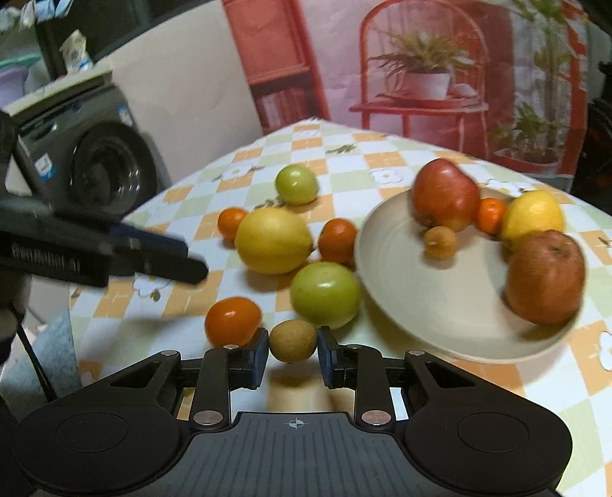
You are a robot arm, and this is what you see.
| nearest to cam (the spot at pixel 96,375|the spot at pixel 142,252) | The spot at pixel 142,252. |
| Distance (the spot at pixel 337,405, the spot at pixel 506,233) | 0.18 metres. |
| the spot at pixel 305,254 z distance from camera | 0.23 metres. |
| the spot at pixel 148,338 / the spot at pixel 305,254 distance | 0.16 metres. |
